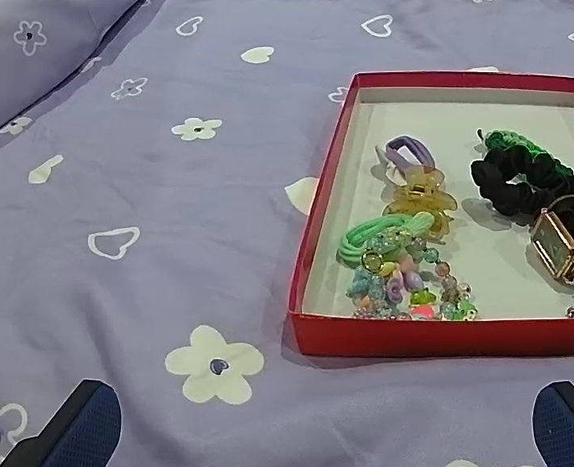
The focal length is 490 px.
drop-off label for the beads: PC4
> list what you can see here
A red-sided box holding a yellow claw clip, purple, green and black hair ties, colourful beads and a gold-edged item, all on a purple floral sheet, plus two dark gripper fingers.
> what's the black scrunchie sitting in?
It's inside the shallow box with red sides and a white inside.
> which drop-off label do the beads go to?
PC4
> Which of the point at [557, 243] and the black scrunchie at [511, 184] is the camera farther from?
The black scrunchie
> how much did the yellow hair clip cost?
Can't tell, the photo doesn't show what it cost.
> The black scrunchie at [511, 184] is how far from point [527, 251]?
5.3 cm
